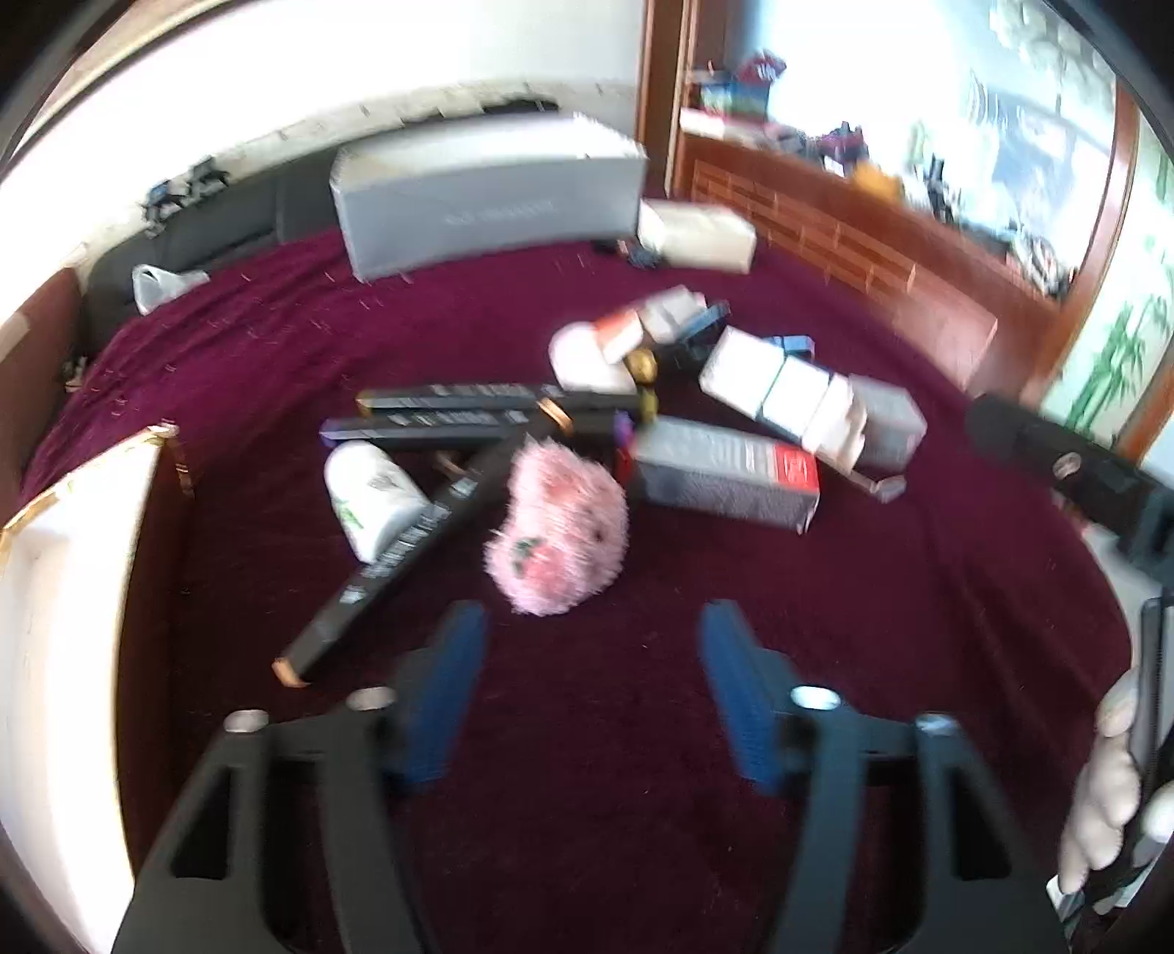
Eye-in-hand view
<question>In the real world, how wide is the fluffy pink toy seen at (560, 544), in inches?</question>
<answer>Around 1.7 inches.</answer>
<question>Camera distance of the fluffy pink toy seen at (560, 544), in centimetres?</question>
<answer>Around 14.4 centimetres.</answer>
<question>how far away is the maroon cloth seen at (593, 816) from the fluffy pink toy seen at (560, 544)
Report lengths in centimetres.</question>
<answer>Around 9.1 centimetres.</answer>
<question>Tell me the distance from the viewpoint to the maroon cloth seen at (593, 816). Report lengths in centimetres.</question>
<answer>Around 11.7 centimetres.</answer>
